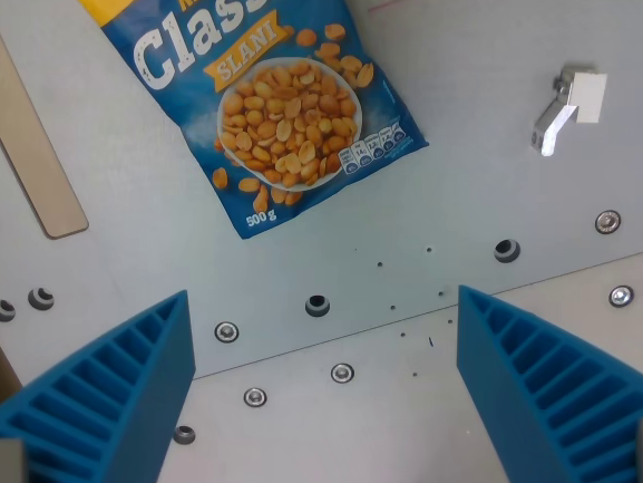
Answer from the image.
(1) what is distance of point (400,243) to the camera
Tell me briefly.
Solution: Somewhere near 488 millimeters.
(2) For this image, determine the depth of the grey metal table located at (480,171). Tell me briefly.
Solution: Roughly 468 millimeters.
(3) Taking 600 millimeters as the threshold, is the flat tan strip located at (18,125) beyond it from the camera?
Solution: nope
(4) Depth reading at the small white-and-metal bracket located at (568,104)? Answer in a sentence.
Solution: I'd estimate 437 millimeters.
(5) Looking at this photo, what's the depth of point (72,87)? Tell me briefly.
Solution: Around 435 millimeters.
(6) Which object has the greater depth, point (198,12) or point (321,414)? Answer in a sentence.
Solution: Point (321,414) is the more distant one.
